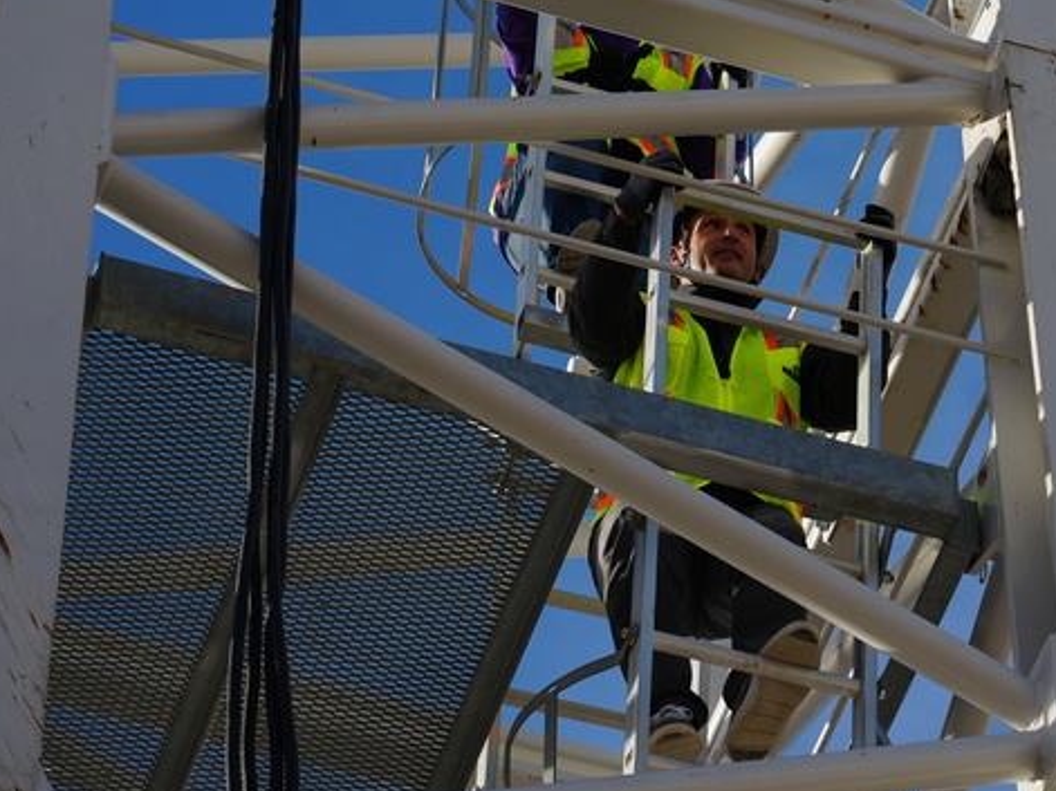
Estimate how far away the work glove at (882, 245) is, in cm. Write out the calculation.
Edges: (877, 204), (885, 282)
True span ≈ 15.8 cm
Span in the image = sqrt((885 - 877)^2 + (282 - 204)^2) = 78 px
Focal length ≈ 5790 px
Distance = focal length * true span / span in the image = 5790 * 15.8 / 78 = 1172.8 cm
